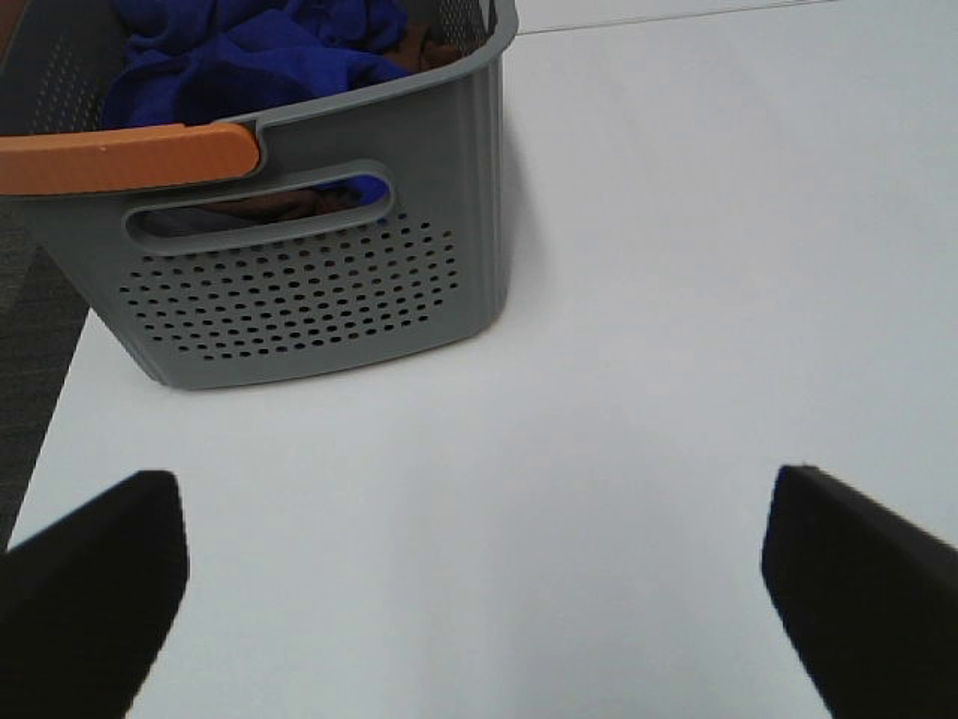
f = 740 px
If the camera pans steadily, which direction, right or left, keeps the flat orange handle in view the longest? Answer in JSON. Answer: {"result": "left"}
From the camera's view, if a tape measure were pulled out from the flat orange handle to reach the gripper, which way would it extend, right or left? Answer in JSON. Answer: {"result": "right"}
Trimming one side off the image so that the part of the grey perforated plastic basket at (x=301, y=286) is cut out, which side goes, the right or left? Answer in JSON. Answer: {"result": "left"}
